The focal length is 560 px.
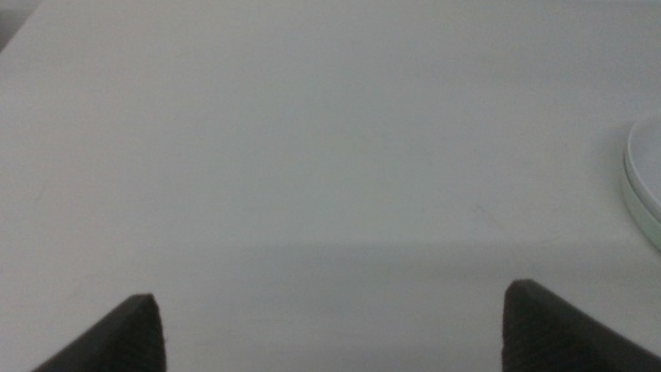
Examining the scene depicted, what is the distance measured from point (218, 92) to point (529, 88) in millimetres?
254

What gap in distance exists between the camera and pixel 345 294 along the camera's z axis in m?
0.28

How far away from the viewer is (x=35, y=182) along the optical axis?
0.34 meters

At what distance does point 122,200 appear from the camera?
1.074 feet

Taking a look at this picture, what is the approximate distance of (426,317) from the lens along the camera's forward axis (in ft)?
0.90

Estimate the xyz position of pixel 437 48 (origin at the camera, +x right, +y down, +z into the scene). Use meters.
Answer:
(0.098, -0.125, 0.509)

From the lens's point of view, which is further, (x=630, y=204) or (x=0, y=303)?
(x=630, y=204)

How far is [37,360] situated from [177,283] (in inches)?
2.69

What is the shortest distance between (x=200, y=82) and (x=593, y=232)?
30.0 cm

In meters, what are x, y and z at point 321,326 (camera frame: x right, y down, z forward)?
(-0.004, 0.067, 0.267)

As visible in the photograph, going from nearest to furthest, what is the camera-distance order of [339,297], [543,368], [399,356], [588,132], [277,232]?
1. [543,368]
2. [399,356]
3. [339,297]
4. [277,232]
5. [588,132]

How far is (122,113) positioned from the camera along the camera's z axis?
399 mm

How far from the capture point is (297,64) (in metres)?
0.47

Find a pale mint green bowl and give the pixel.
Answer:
(656, 230)

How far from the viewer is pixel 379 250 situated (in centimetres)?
30.9

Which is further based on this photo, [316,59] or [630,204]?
[316,59]

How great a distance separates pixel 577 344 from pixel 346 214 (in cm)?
24.3

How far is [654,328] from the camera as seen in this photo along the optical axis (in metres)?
0.28
